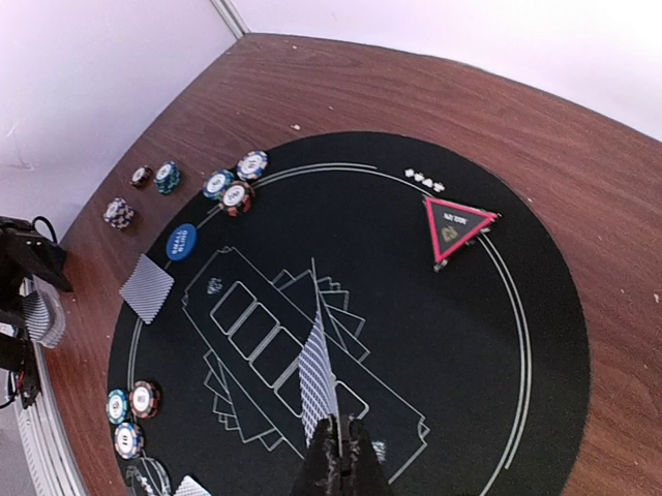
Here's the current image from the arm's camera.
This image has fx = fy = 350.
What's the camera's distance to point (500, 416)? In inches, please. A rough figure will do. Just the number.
8
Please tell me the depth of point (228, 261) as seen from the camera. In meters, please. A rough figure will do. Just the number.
0.35
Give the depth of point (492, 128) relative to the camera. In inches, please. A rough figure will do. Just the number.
12
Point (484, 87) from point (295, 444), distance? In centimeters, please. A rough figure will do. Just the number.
40
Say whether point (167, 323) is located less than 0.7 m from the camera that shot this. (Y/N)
Y.
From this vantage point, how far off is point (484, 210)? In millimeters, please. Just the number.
274
